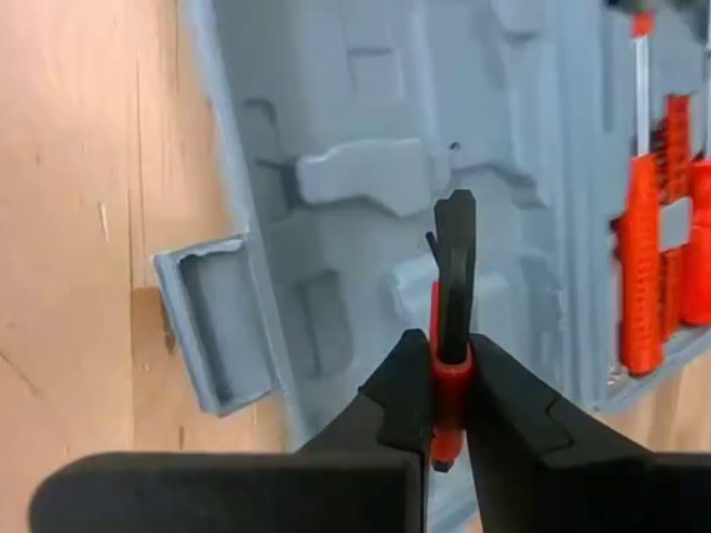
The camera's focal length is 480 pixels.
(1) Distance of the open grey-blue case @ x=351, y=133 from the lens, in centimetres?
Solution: It's 14cm away.
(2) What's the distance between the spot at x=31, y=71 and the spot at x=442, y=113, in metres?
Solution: Looks like 0.10m.
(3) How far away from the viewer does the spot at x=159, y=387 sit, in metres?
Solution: 0.13m from the camera.
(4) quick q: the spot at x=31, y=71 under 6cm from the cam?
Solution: No
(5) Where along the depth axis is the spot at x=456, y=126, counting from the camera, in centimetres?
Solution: It's 15cm away.
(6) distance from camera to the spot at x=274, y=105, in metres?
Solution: It's roughly 0.13m from the lens.
